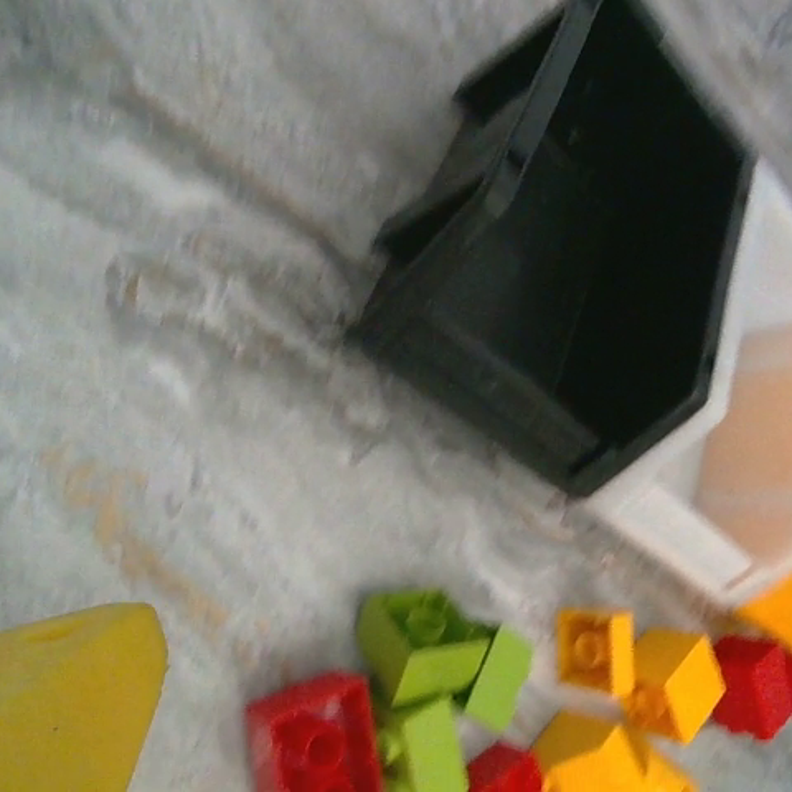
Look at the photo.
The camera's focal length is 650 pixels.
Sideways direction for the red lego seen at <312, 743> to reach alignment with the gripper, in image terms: right.
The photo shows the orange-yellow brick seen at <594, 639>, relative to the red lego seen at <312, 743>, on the right.
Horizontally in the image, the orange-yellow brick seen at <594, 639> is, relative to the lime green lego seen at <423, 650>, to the right.
